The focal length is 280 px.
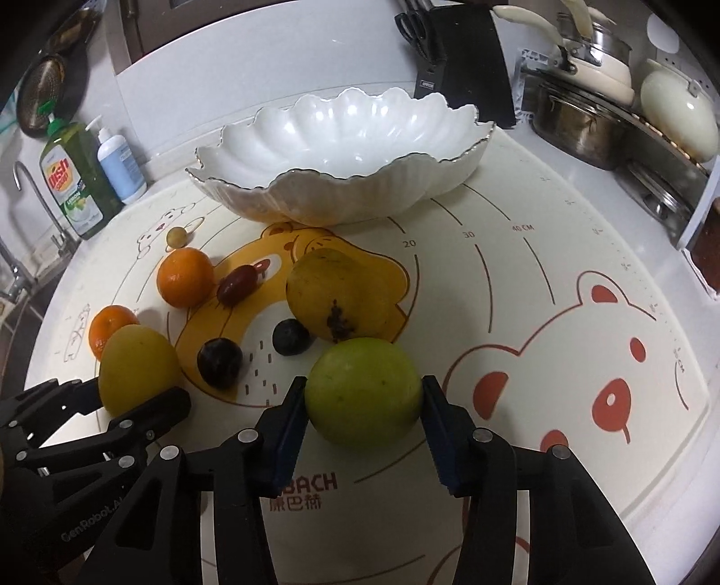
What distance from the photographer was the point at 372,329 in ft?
0.418

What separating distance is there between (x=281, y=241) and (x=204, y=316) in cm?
8.5

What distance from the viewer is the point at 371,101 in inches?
11.50

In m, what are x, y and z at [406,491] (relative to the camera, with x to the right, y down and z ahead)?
(0.020, 0.084, 0.108)

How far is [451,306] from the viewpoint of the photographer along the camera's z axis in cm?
16.5

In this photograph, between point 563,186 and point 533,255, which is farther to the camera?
point 563,186

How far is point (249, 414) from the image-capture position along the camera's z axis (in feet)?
0.443

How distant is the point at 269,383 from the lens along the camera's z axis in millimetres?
145

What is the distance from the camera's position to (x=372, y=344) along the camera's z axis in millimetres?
103

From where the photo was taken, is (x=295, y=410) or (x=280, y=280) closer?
(x=295, y=410)

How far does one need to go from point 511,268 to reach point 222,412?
0.696 feet

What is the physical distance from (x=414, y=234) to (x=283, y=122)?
9.92 inches

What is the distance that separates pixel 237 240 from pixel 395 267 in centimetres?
14.1

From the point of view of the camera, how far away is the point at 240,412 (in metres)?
0.135

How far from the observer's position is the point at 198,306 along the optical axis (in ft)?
0.597

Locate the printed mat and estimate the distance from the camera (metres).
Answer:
(563, 252), 0.187 metres

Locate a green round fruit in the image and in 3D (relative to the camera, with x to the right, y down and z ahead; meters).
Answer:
(363, 390), at (0.000, 0.027, 0.091)

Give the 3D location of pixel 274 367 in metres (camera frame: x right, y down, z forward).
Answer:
(-0.051, 0.033, 0.151)

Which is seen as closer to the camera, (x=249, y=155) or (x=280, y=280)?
(x=280, y=280)
